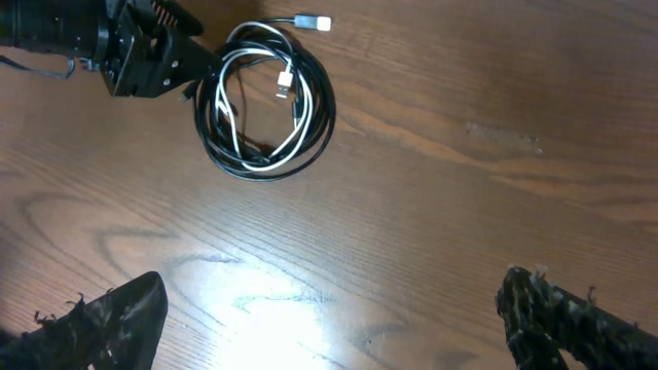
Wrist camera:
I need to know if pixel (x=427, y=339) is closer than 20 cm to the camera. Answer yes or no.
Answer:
no
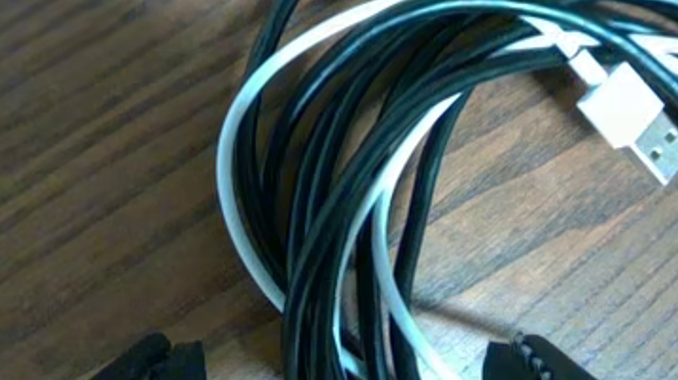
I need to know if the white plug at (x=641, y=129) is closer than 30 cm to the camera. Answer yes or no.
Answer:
yes
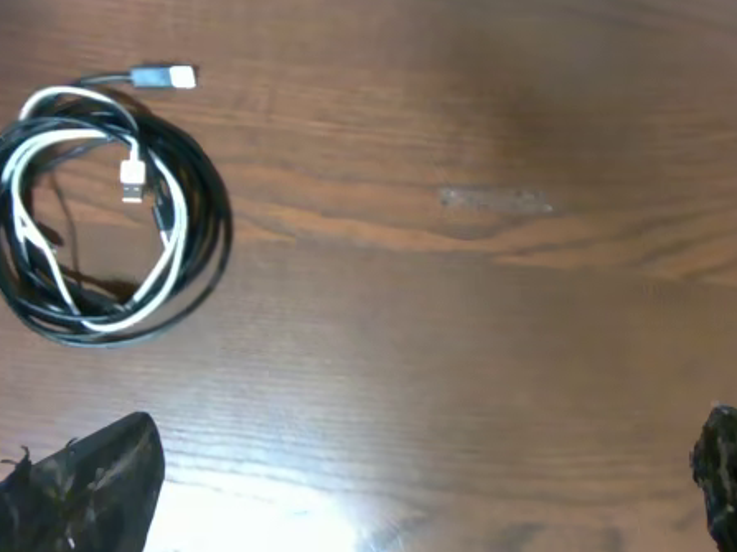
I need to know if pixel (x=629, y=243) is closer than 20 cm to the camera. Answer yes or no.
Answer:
no
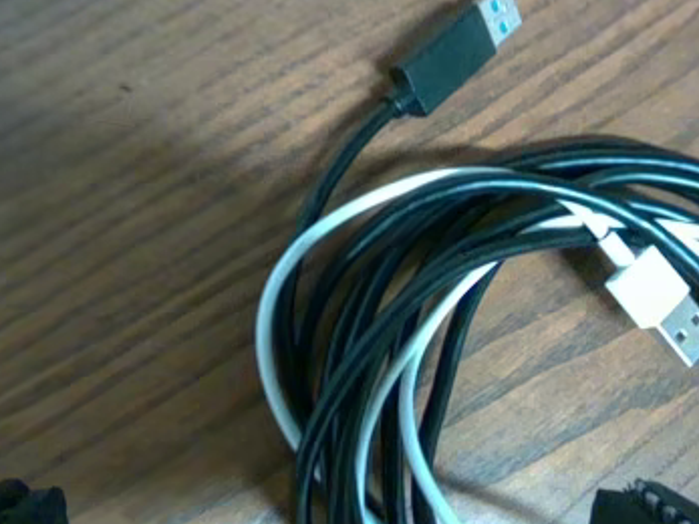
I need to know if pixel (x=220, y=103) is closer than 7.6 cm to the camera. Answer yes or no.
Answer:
no
